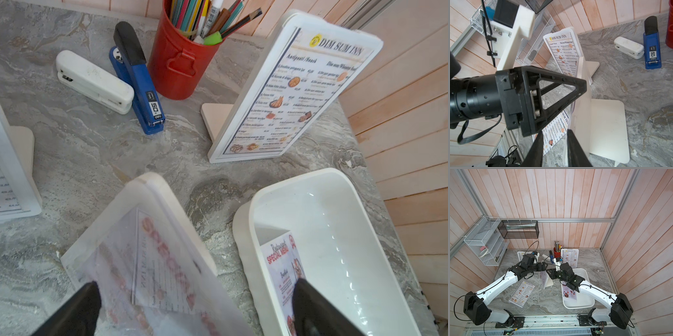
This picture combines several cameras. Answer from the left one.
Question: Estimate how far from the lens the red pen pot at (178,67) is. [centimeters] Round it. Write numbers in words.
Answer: Thirty centimetres.

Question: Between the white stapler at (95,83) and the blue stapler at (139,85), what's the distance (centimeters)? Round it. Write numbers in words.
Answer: Six centimetres.

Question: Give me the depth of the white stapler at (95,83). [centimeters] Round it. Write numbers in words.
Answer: Twenty-seven centimetres.

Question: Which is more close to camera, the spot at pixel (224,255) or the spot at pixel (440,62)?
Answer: The spot at pixel (224,255).

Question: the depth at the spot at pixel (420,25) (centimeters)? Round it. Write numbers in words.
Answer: Fifty-five centimetres.

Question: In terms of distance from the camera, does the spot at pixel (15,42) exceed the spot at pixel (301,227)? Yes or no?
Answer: No.

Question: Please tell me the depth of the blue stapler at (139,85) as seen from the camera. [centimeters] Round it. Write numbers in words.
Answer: Twenty-nine centimetres.

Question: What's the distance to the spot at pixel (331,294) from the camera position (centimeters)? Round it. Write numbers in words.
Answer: Forty centimetres.

